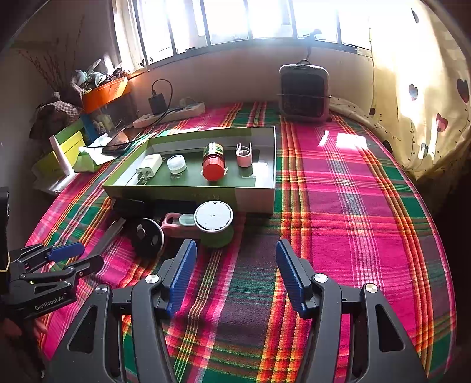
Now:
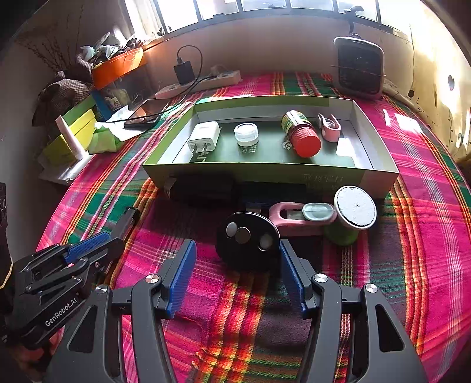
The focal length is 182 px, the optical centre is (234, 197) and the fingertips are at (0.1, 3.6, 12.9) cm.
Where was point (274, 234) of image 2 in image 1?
[159, 234]
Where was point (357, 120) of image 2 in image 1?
[275, 145]
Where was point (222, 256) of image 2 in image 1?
[132, 245]
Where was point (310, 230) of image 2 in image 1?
[189, 234]
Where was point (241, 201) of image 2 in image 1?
[160, 213]
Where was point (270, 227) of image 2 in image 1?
[157, 229]
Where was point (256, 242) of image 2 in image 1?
[150, 239]
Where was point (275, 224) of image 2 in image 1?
[161, 227]
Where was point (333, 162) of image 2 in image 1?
[236, 183]
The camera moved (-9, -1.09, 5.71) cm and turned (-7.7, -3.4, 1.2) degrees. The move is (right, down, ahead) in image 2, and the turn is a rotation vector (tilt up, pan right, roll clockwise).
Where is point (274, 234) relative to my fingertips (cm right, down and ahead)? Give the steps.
Match in image 1: (159, 234)
Lens distortion: too large to triangulate
Estimated depth: about 11.3 cm
Right of the camera = (x - centre x) * depth / focal length = (274 - 234) * 11.3 / 182 = 2.5 cm
Down from the camera = (y - centre y) * depth / focal length = (234 - 197) * 11.3 / 182 = 2.3 cm
Offset = (right, down, depth) - fingertips = (2.5, 2.3, 11.3) - (0.1, 3.6, 12.9) = (2.4, -1.3, -1.6) cm
Between the fingers? maybe
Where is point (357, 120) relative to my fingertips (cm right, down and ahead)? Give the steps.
Match in image 1: (275, 145)
Lens distortion: too large to triangulate
Estimated depth: about 18.4 cm
Right of the camera: about 16.3 cm
Down from the camera: about -10.2 cm
Offset = (right, down, depth) - fingertips = (16.3, -10.2, 18.4) - (0.1, 3.6, 12.9) = (16.2, -13.8, 5.5) cm
Between the fingers? no
